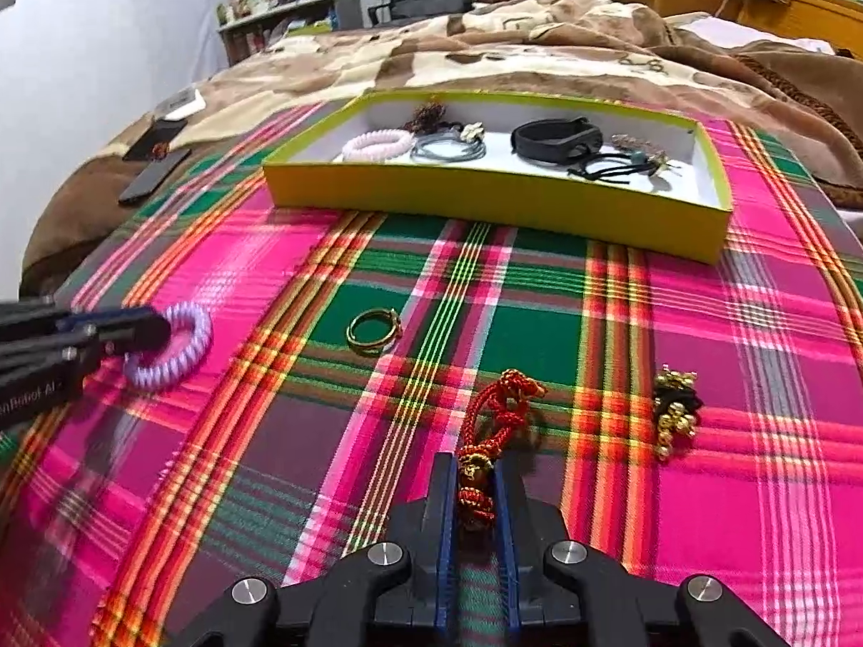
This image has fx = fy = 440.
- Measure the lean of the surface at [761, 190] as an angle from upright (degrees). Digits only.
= 90
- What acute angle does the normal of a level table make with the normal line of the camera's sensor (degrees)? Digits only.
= 46
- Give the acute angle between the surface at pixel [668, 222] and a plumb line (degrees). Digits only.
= 0
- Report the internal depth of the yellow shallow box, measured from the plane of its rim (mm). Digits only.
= 30
